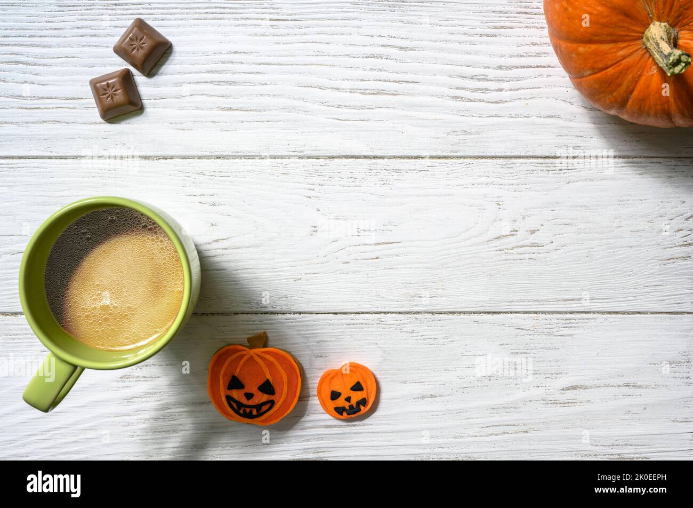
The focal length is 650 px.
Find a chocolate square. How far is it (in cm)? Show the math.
Pixel: (141, 46)
Endpoints: (121, 37), (161, 56)
Apparent size = sqrt((161 - 121)^2 + (56 - 37)^2) = 44 px
Real size ≈ 2.7 cm
Distance from the camera = focal length * real size / apparent size = 650 * 2.7 / 44 = 39.9 cm
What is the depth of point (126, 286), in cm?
34.9
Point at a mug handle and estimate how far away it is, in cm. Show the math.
Pixel: (51, 383)
Endpoints: (30, 405), (69, 364)
Apparent size = sqrt((69 - 30)^2 + (405 - 364)^2) = 57 px
Real size ≈ 2.9 cm
Distance from the camera = focal length * real size / apparent size = 650 * 2.9 / 57 = 33.1 cm
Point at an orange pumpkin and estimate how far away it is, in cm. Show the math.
Pixel: (254, 381)
Endpoints: (208, 374), (300, 390)
Apparent size = sqrt((300 - 208)^2 + (390 - 374)^2) = 93 px
Real size ≈ 5.7 cm
Distance from the camera = focal length * real size / apparent size = 650 * 5.7 / 93 = 39.8 cm
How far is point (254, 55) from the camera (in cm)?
39.6
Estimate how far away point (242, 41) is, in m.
0.395
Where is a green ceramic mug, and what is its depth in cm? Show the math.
Pixel: (50, 330)
Endpoints: (23, 398), (154, 209)
Apparent size = sqrt((154 - 23)^2 + (398 - 209)^2) = 230 px
Real size ≈ 11.9 cm
Distance from the camera = focal length * real size / apparent size = 650 * 11.9 / 230 = 33.6 cm
